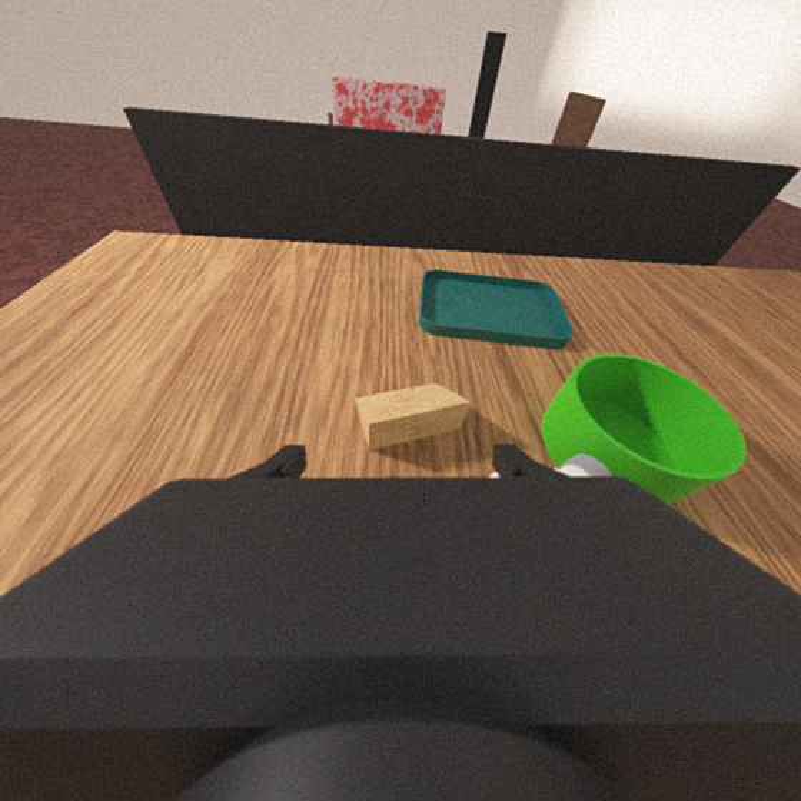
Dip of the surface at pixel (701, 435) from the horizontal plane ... 89°
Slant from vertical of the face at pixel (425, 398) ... 57°
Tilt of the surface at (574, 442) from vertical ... 1°
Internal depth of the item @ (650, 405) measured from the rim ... 5.2 cm
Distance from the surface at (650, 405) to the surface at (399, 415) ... 22.7 cm
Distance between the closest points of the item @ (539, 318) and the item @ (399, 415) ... 7.4 cm
